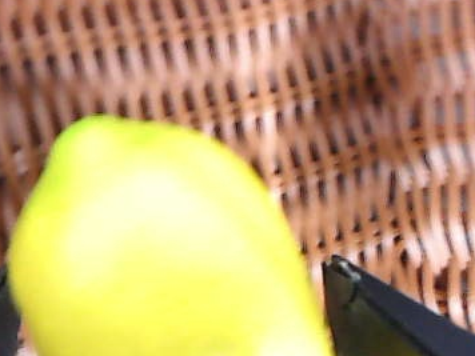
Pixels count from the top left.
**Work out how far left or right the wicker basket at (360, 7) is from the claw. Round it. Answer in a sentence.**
Centering the tool tip on the wicker basket at (360, 7) calls for a sideways translation of 5 cm right.

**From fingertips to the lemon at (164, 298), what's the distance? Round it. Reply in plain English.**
Straight-line range from the fingertips to the lemon at (164, 298): 3 cm.

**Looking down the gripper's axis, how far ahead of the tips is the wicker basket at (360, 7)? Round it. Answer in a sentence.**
Along the gripper's pointing direction, the wicker basket at (360, 7) lies ahead of the fingertips by 5 cm.

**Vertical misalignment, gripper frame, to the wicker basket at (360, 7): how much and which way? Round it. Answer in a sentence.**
To line the gripper up with the wicker basket at (360, 7) in its own frame, it must move 5 cm up.

